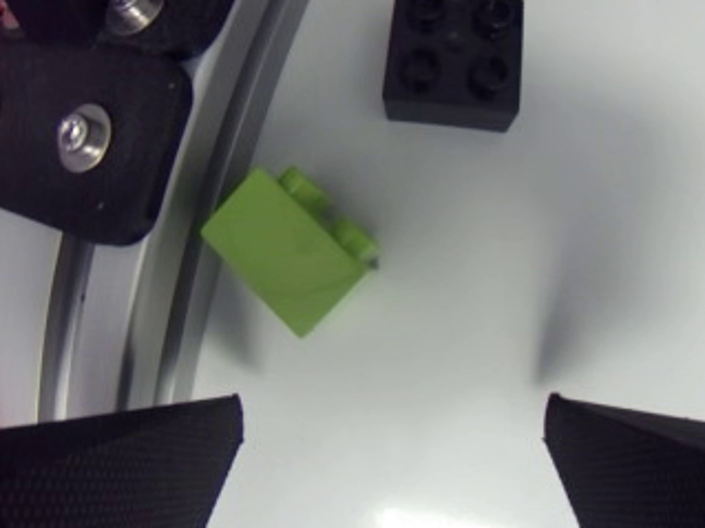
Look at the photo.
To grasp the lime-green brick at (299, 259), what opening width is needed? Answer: Approx. 3.1 centimetres.
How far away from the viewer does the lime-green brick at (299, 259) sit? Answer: Approx. 9.8 centimetres.
